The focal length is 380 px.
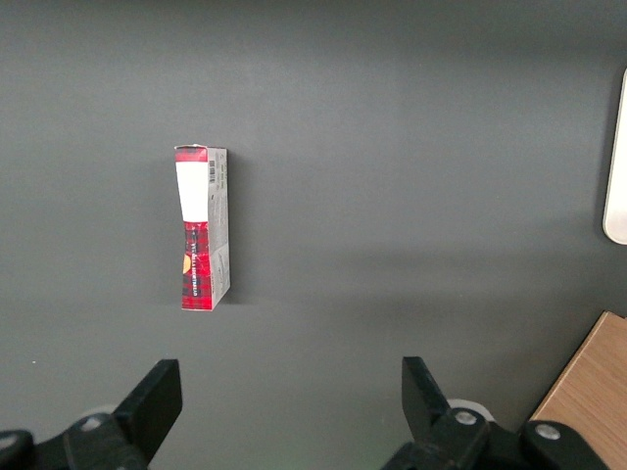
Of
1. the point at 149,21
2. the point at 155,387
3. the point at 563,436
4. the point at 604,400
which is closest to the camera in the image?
the point at 563,436

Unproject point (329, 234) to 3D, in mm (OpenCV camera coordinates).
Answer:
(20, -8, 555)

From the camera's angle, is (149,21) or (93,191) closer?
(149,21)

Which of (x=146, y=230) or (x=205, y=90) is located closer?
(x=205, y=90)

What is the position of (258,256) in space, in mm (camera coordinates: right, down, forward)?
(-86, 23, 562)

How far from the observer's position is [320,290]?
57.2cm

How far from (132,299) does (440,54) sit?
56.0 cm

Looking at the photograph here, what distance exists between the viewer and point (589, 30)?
0.49 meters

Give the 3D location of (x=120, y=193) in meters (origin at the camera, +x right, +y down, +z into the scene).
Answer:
(-0.278, -0.067, 0.538)

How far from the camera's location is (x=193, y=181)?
17.72 inches

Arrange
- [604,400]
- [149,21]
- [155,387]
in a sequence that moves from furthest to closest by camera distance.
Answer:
[604,400] > [149,21] > [155,387]

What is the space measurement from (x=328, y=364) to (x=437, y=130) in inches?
15.18

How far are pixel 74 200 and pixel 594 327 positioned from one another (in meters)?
0.80

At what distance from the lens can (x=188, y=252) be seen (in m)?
0.48

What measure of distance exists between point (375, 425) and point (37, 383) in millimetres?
552

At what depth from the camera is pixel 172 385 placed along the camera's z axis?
0.13 m

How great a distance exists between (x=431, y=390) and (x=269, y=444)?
609mm

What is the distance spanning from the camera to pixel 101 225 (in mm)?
549

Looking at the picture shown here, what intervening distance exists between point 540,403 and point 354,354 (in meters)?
0.32

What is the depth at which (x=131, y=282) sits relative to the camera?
0.57 m

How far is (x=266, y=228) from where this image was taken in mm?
552

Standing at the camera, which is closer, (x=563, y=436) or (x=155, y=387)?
(x=563, y=436)

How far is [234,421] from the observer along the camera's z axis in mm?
623
